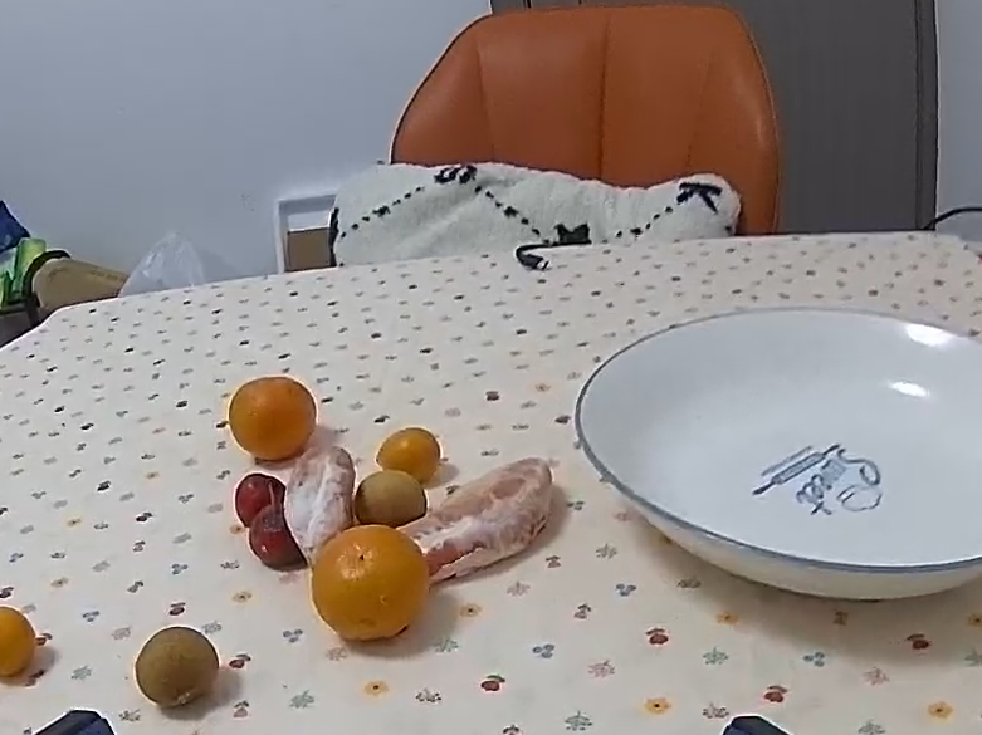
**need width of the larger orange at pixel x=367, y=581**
3.9 cm

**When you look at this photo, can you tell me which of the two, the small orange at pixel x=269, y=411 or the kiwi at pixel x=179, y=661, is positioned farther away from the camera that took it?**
The small orange

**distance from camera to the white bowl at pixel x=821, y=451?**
36.7 cm

